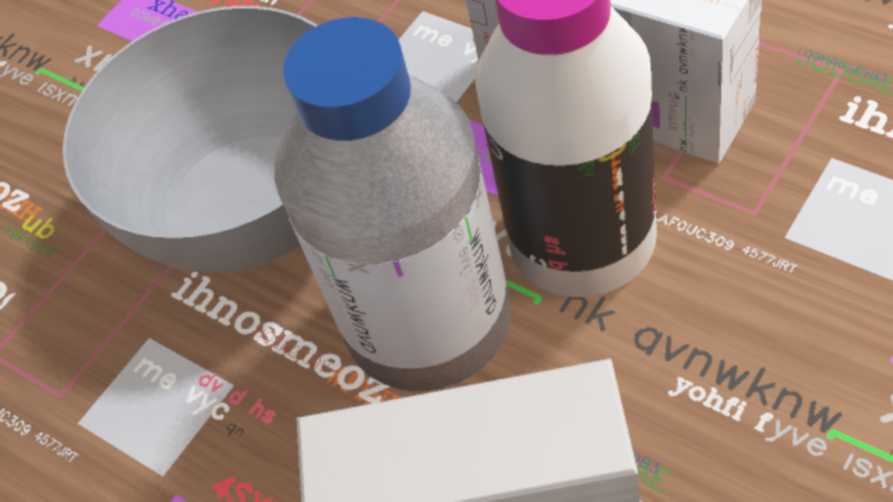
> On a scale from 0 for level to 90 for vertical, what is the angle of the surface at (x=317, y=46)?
Approx. 0 degrees.
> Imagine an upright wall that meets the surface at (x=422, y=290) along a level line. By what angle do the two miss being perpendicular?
Approx. 90 degrees.
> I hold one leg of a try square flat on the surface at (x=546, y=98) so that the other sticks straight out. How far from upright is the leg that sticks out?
Approx. 63 degrees.
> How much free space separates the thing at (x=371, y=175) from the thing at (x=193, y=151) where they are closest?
Approx. 0.3 inches.
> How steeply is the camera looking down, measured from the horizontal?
Approx. 54 degrees.
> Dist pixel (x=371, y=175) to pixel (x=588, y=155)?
Approx. 2.5 inches.
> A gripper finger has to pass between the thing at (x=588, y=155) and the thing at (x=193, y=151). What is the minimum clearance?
Approx. 1.8 inches.
